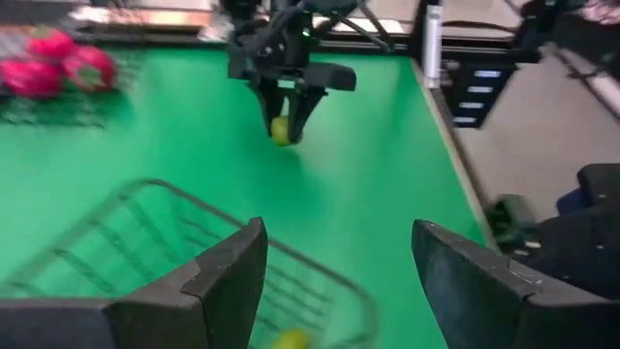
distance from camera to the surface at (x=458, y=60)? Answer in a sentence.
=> It's roughly 692 mm from the lens.
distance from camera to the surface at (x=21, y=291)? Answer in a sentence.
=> It's roughly 317 mm from the lens.
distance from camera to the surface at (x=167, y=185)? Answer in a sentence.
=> It's roughly 411 mm from the lens.
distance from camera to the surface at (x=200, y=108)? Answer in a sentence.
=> It's roughly 525 mm from the lens.
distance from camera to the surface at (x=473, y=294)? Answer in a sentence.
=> It's roughly 72 mm from the lens.
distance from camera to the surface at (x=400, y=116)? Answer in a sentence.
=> It's roughly 548 mm from the lens.
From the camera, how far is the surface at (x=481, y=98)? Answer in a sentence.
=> The camera is 748 mm from the surface at (x=481, y=98).
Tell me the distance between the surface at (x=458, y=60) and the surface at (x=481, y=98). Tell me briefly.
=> About 121 mm.
